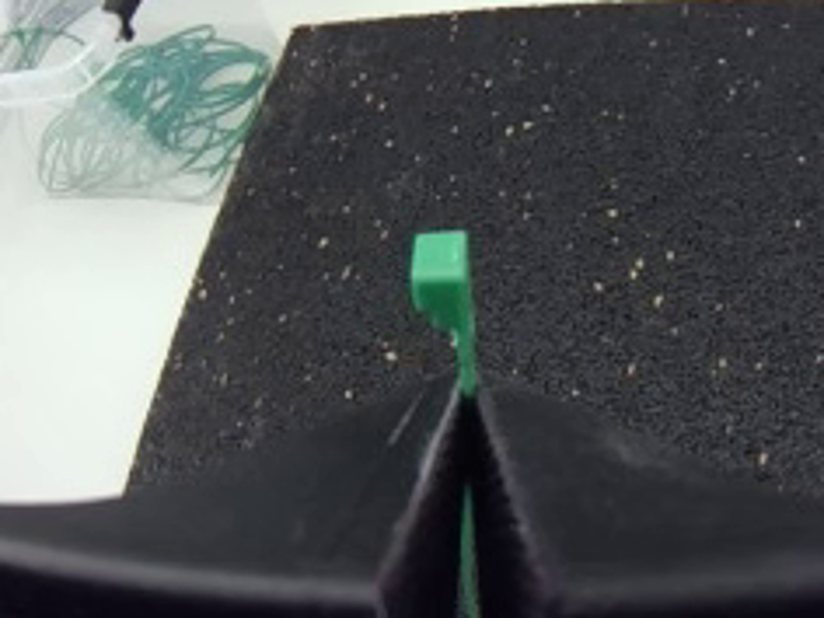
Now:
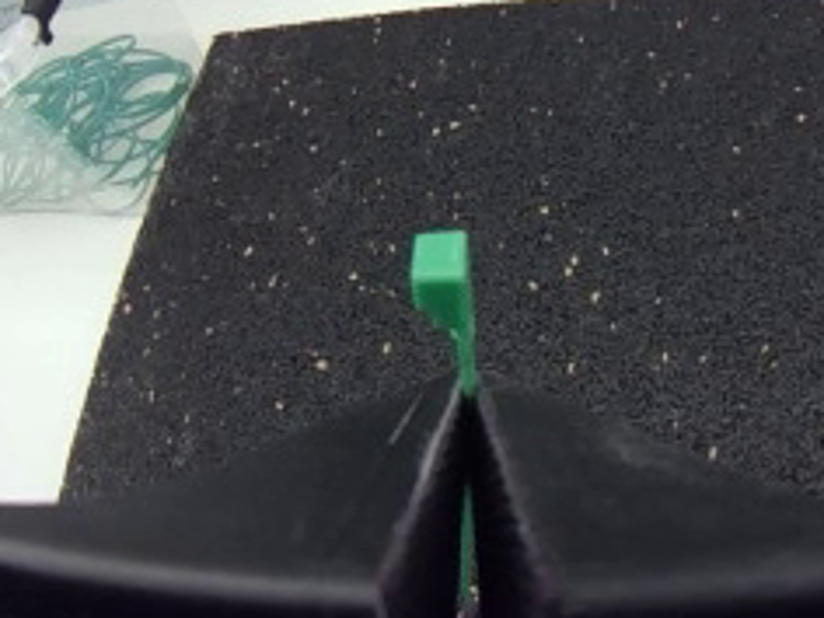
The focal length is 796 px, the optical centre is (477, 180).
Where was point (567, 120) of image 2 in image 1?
[637, 124]
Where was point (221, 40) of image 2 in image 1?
[299, 32]
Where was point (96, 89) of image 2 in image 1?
[175, 77]
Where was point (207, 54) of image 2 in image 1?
[285, 46]
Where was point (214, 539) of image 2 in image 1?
on the gripper
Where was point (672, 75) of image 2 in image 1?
[741, 82]
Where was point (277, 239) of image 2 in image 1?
[351, 231]
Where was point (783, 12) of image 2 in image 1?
out of view
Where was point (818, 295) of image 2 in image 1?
out of view
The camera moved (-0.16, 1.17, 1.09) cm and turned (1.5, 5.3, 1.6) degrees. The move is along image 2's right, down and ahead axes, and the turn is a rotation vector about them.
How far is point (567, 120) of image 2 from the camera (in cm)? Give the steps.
Same point in image 1: (637, 124)
Lens distortion: small
With the camera's turn undone = (637, 124) rotated by (-1.5, -5.3, -1.6) degrees = (560, 142)
Parallax in y = 142 − 120 = 22 px
Pixels from centre = 142 − 180 = -38 px
Depth = (focal length × move down − pixels from centre × move ahead) / parallax = (796 × 1.17 − (-38) × 1.09) / 22 = (931.32 − (-41.42)) / 22 = 972.74 / 22 = 44.2 cm
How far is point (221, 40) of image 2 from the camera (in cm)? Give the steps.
Same point in image 1: (299, 32)
Lens distortion: too large to triangulate
Depth by eye ≈ 56.8 cm
